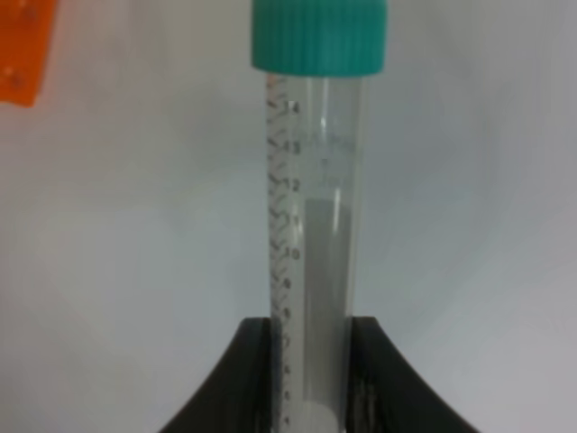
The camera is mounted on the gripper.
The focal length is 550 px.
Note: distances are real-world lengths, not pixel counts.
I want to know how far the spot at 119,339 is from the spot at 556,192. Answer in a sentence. A string stretched from the spot at 119,339 to the spot at 556,192 would measure 26.5cm.
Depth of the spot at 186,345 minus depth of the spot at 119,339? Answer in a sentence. Seen from the camera, the spot at 186,345 lies further off than the spot at 119,339 by about 20.1cm.
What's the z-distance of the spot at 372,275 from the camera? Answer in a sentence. The image puts the spot at 372,275 at a depth of 30.3cm.
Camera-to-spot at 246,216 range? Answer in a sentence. The spot at 246,216 appears at a camera distance of 30.1cm.
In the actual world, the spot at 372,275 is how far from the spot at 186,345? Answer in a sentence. The vector from the spot at 372,275 to the spot at 186,345 has a length of 11.0cm.
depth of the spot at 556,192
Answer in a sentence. Along the camera's viewing axis, the spot at 556,192 is 30.0cm out.
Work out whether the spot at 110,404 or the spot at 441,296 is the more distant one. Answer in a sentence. Of the spot at 110,404 and the spot at 441,296, the camera is farther from the spot at 441,296.
